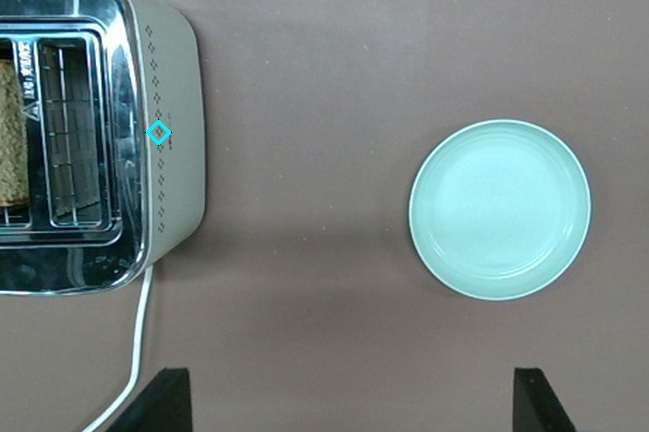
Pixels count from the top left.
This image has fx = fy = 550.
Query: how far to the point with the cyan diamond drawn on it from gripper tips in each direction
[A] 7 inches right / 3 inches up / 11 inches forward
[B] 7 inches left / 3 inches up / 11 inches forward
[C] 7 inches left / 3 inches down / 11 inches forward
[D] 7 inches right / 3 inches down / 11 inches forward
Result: [B] 7 inches left / 3 inches up / 11 inches forward
